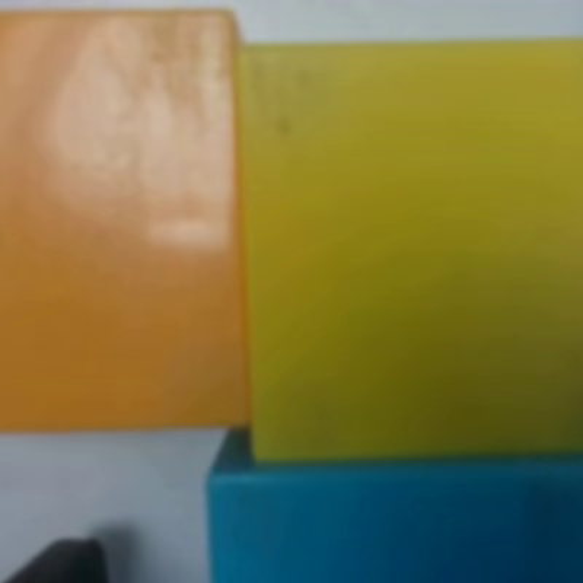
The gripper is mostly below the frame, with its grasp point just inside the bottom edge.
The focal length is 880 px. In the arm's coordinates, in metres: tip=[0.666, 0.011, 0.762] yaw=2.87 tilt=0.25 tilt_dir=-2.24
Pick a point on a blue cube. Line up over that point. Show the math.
Blue cube: pixel (408, 576)
Going straight down, the gripper lands at: (380, 580)
Error right in the image ≈ -0.001 m
Error up in the image ≈ 0.011 m
Image right, in the arm's axes = (cos(yaw), sin(yaw)) = (cos(2.87), sin(2.87)) = (-0.963, 0.268)
Image up, in the arm's axes = (-sin(yaw), cos(yaw)) = (-0.268, -0.963)
Move = error right · image right + error up · image up = -0.001 · (-0.963, 0.268) + 0.011 · (-0.268, -0.963) = (-0.002, -0.011) m
Goal = tip + move = (0.666, 0.011) + (-0.002, -0.011) = (0.664, 0.000) m
Distance to move = √((-0.002)² + (-0.011)²) = 0.011 m
Lined up already (within 0.02 m)? 0.011 < 0.02, so yes
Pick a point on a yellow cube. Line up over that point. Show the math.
Yellow cube: pixel (452, 248)
Going straight down, the gripper lands at: (380, 580)
Error right in the image ≈ 0.004 m
Error up in the image ≈ 0.046 m
Image right, in the arm's axes = (cos(yaw), sin(yaw)) = (cos(2.87), sin(2.87)) = (-0.963, 0.268)
Image up, in the arm's axes = (-sin(yaw), cos(yaw)) = (-0.268, -0.963)
Move = error right · image right + error up · image up = 0.004 · (-0.963, 0.268) + 0.046 · (-0.268, -0.963) = (-0.016, -0.043) m
Goal = tip + move = (0.666, 0.011) + (-0.016, -0.043) = (0.650, -0.032) m
Distance to move = √((-0.016)² + (-0.043)²) = 0.046 m
Lined up already (within 0.02 m)? 0.046 ≥ 0.02, so no
